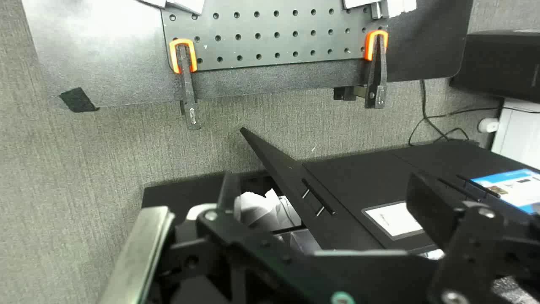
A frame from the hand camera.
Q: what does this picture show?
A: it's a view past a dark gripper of a grey carpeted floor, with a perforated metal plate clamped to a surface at the top and a black box-like item with a tilted flap below.
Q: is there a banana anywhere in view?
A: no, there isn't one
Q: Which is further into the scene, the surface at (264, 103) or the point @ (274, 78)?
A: the surface at (264, 103)
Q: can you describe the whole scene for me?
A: a dark surface runs along the top with a holed metal plate held on by two clamps with orange tips. below it is grey carpet and a black container with a flap sticking up and some white stuff inside. parts of the gripper fill the bottom edge, and a black cable runs along the right side.
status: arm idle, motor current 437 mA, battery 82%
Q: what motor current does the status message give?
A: the motor current is 437 mA.
